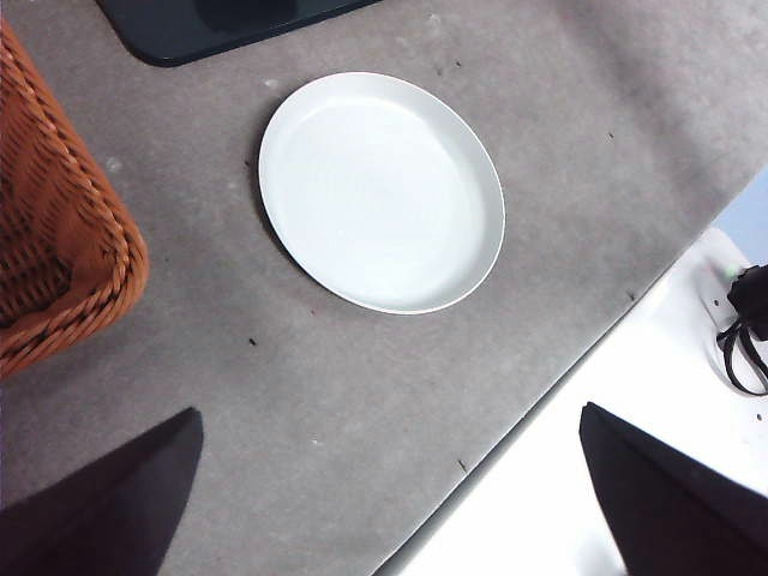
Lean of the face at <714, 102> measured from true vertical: 90 deg
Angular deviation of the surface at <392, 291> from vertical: 81 deg
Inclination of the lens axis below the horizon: 62 deg
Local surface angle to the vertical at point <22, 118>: 24 deg
